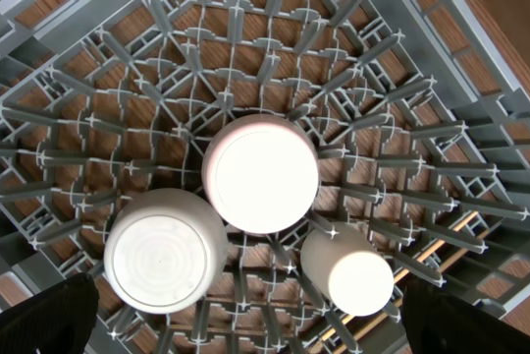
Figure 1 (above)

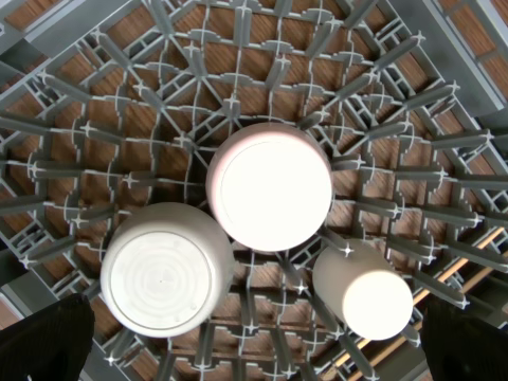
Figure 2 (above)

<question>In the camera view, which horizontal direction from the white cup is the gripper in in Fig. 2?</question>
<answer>left</answer>
